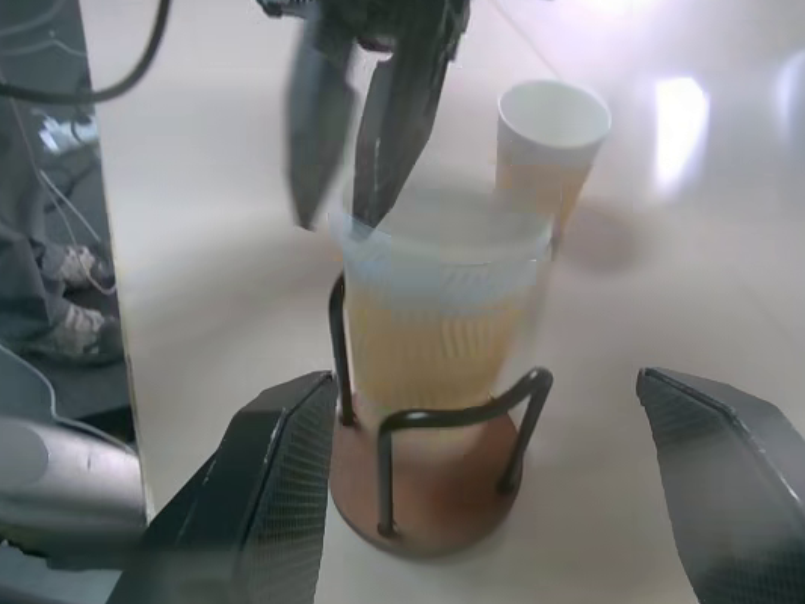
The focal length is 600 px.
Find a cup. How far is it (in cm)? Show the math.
Position in the image: (555, 123)
Opposite edges: (519, 192), (568, 85)
Apparent span = sqrt((568 - 519)^2 + (192 - 85)^2) = 118 px
Real span ≈ 7.4 cm
Depth = focal length * real span / apparent span = 600 * 7.4 / 118 = 37.6 cm
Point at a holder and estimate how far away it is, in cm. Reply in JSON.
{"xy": [450, 521], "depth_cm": 28.6}
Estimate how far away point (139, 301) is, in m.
0.355
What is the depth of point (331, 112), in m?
0.185
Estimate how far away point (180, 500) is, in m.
0.066
